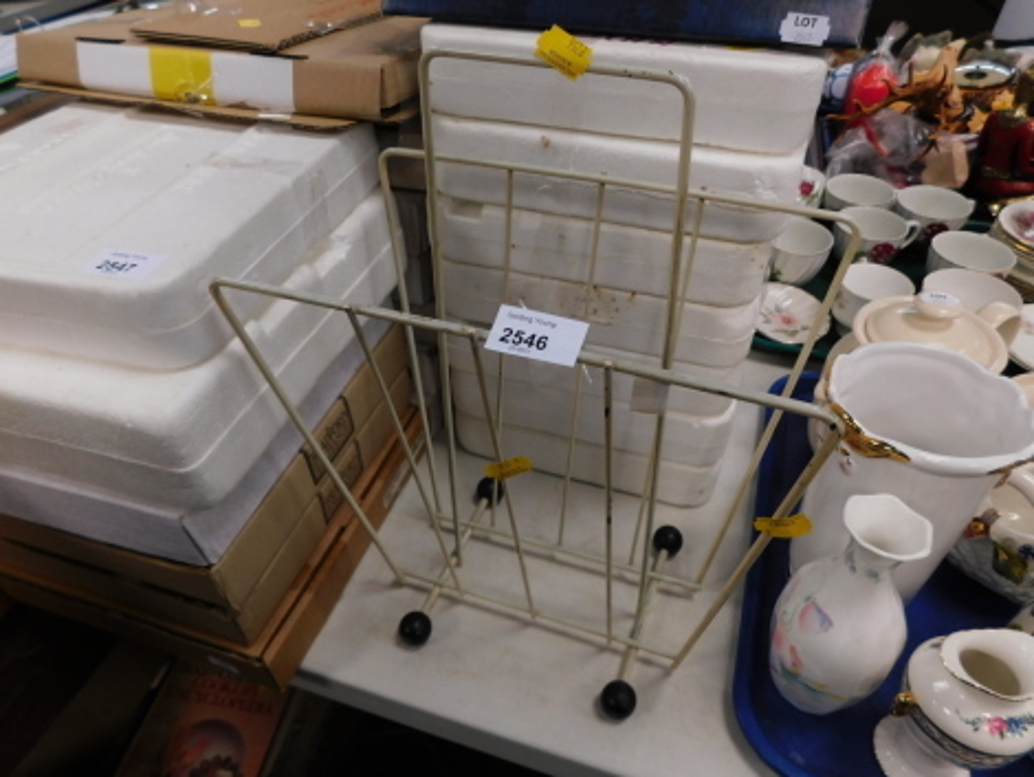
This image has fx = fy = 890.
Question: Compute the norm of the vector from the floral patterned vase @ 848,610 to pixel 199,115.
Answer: 66 cm

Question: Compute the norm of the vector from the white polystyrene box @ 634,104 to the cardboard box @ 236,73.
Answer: 34 cm

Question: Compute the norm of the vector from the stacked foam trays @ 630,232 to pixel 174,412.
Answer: 37 cm

